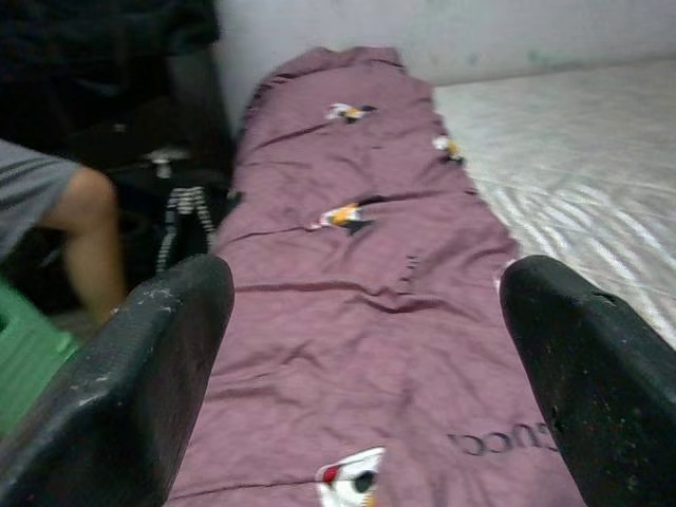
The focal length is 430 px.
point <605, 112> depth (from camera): 99.5 cm
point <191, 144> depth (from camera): 101.8 cm
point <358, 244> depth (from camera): 62.9 cm
